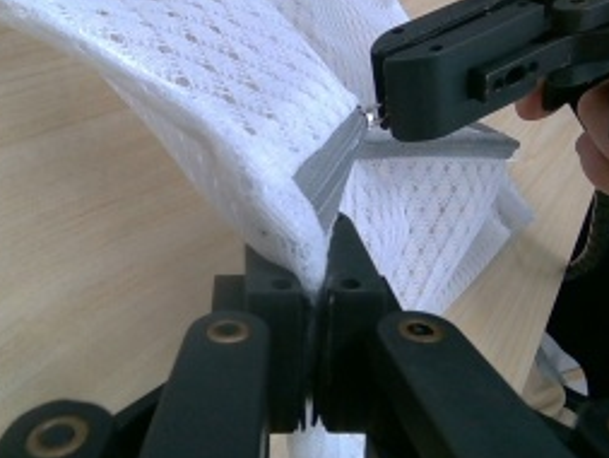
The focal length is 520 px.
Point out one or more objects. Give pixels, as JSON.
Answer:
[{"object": "grey zipper", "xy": [333, 172]}]

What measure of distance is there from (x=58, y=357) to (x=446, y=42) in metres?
0.119

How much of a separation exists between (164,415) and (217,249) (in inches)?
4.28

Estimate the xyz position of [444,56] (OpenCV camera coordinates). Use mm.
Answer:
(32, -40, 123)

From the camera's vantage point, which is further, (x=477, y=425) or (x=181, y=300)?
(x=181, y=300)

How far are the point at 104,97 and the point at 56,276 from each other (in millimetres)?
58

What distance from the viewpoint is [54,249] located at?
0.125 metres

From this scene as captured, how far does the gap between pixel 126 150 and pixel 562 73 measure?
11.9 cm

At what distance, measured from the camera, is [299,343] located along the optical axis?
0.080 m

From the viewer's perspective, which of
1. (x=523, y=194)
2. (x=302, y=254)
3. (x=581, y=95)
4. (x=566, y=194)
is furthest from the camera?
(x=566, y=194)

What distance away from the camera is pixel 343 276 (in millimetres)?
85

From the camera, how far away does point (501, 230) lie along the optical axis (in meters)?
0.309

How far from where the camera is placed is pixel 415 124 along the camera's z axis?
13.3cm

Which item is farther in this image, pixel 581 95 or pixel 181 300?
pixel 581 95

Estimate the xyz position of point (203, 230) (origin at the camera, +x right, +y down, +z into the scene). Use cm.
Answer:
(-3.2, 0.0, 16.1)

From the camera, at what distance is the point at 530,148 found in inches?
15.57

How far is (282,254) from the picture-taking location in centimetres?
9.2

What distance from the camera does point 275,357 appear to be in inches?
3.14
